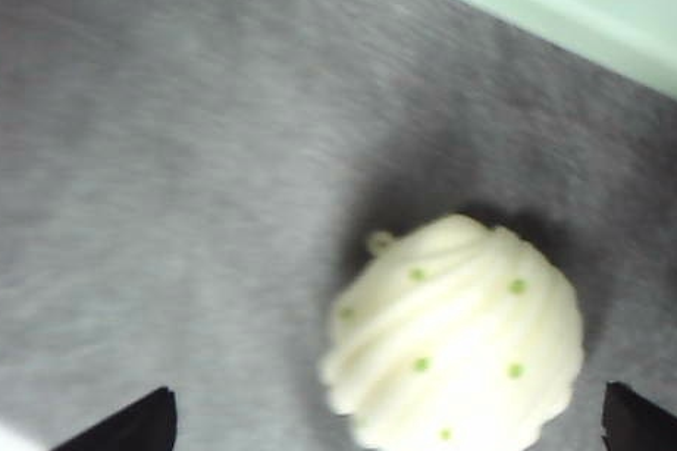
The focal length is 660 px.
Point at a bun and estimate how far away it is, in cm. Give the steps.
Pixel: (455, 341)
Edge pixels: (332, 309), (573, 383)
Apparent span = √((573 - 332)² + (383 - 309)²) = 252 px
Real span ≈ 5.6 cm
Depth = focal length × real span / apparent span = 660 × 5.6 / 252 = 14.7 cm
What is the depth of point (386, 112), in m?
0.16
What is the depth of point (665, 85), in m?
0.11
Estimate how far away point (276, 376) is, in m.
0.17
